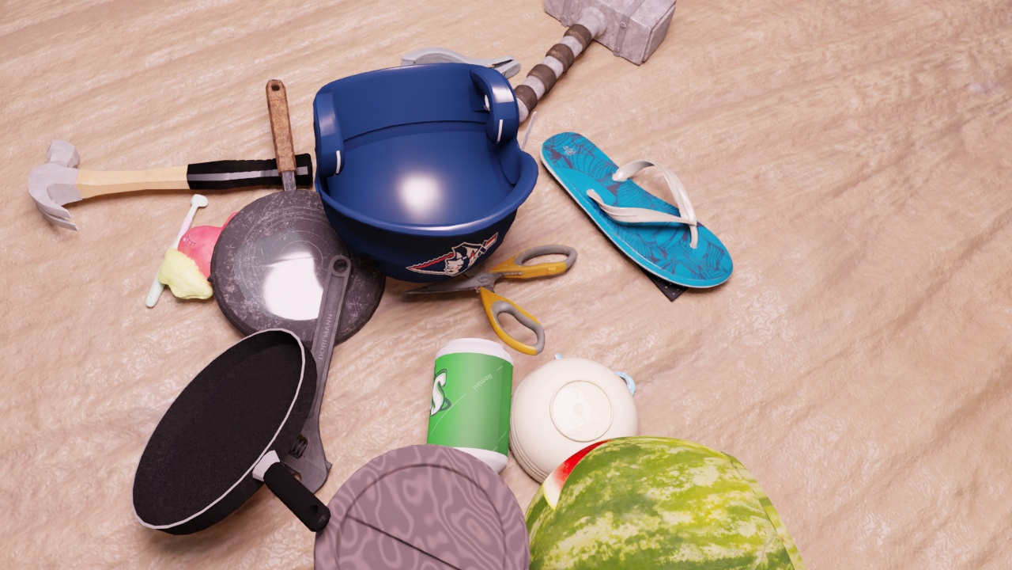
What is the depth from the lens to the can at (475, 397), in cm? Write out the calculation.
Edges: (486, 339), (475, 457)
Physical size across the line of sight: about 12.9 cm
Apparent size = sqrt((486 - 475)^2 + (457 - 339)^2) = 119 px
Focal length: about 730 px
Depth = focal length * physical size / apparent size = 730 * 12.9 / 119 = 79.1 cm
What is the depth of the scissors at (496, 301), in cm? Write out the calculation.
Edges: (405, 294), (576, 251)
Physical size across the line of sight: about 20.7 cm
Apparent size = sqrt((576 - 405)^2 + (294 - 251)^2) = 176 px
Depth = focal length * physical size / apparent size = 730 * 20.7 / 176 = 85.9 cm
